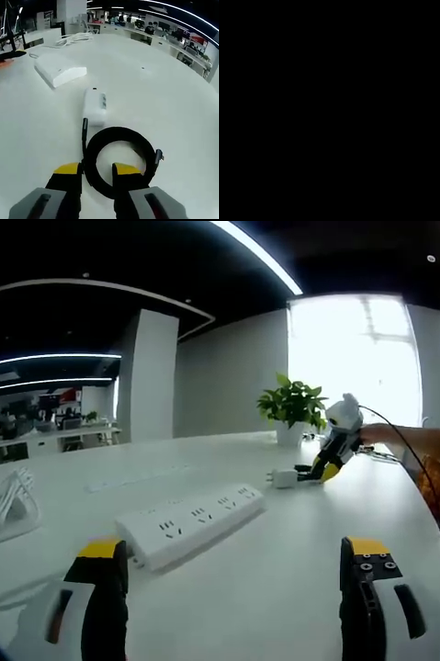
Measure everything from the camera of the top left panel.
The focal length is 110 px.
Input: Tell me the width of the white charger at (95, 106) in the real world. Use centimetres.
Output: It's about 3.0cm across.
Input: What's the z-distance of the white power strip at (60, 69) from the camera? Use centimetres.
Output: Estimated at 22.8cm.
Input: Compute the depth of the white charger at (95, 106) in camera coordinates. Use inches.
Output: Maybe 5.7in.
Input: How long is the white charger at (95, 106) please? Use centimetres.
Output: Roughly 5.9cm.
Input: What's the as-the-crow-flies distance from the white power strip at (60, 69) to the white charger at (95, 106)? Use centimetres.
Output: About 15.4cm apart.
